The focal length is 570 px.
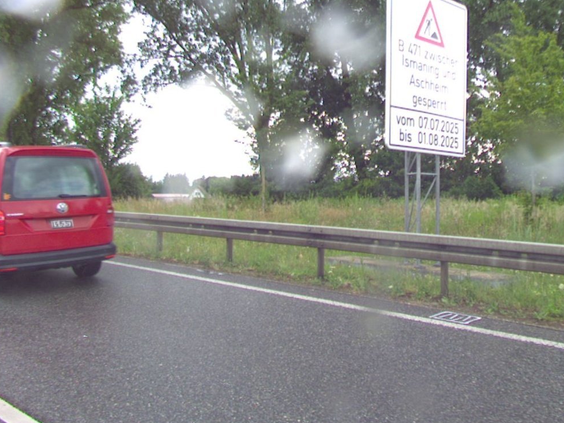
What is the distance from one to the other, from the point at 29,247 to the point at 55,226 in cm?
34

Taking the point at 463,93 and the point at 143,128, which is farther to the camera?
the point at 143,128

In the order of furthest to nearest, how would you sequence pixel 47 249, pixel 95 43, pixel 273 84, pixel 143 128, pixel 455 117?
pixel 95 43 → pixel 143 128 → pixel 273 84 → pixel 455 117 → pixel 47 249

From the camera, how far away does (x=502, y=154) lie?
14.9 metres

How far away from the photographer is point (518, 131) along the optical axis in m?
13.7

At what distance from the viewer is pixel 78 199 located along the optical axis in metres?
6.12

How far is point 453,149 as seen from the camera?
9.10 metres

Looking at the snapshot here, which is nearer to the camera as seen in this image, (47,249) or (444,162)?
(47,249)

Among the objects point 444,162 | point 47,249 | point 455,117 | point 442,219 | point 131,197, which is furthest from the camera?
point 444,162

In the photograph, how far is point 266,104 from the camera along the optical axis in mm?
20426

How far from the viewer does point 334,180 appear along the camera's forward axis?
134ft

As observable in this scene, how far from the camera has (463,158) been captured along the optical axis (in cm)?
913

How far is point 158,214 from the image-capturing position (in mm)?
6725

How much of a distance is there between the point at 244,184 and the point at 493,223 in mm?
28662

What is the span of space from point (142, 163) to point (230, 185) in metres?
36.5

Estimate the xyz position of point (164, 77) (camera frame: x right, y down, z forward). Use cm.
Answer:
(-882, -990, 4356)

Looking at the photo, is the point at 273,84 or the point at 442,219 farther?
the point at 273,84

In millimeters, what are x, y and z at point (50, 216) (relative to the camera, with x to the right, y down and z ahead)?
(-2299, 38, 5996)

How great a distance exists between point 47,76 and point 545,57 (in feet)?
171

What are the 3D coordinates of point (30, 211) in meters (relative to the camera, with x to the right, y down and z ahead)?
(-2.55, -0.01, 6.12)

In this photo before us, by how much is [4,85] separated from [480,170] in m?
31.3

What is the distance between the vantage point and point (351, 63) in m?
37.7

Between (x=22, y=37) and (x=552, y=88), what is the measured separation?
1501 inches
